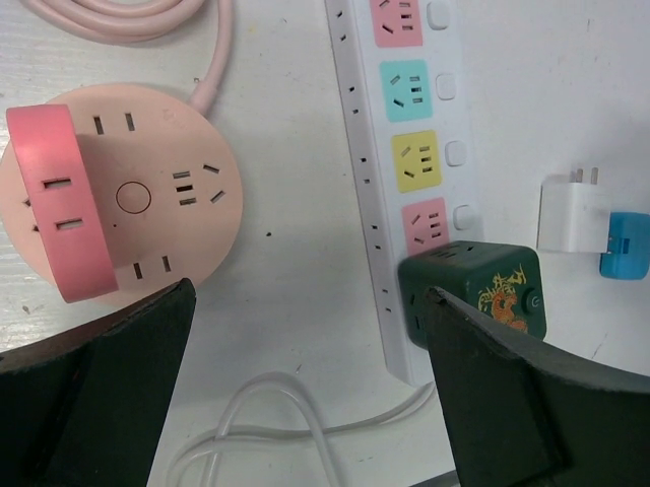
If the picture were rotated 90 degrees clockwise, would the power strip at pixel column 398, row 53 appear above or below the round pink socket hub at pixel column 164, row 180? below
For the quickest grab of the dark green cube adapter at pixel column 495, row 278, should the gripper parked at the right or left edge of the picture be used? right
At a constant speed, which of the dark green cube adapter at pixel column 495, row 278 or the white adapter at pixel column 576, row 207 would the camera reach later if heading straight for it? the white adapter
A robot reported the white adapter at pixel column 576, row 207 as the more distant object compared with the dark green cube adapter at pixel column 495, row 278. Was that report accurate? yes
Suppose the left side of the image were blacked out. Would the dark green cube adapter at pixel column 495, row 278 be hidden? no
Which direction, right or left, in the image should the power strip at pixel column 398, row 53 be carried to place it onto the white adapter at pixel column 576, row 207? right
